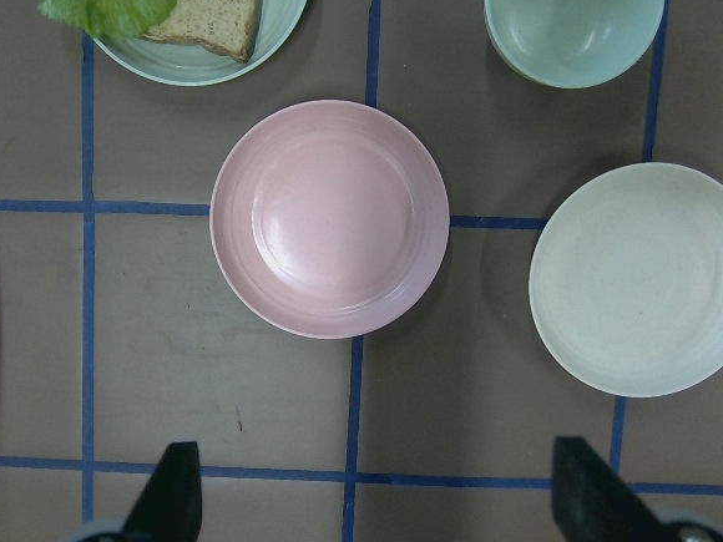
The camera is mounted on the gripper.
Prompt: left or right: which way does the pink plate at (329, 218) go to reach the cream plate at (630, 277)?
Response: Right.

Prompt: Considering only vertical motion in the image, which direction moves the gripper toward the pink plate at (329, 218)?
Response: Up.

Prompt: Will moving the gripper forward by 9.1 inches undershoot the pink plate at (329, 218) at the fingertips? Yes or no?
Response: Yes.

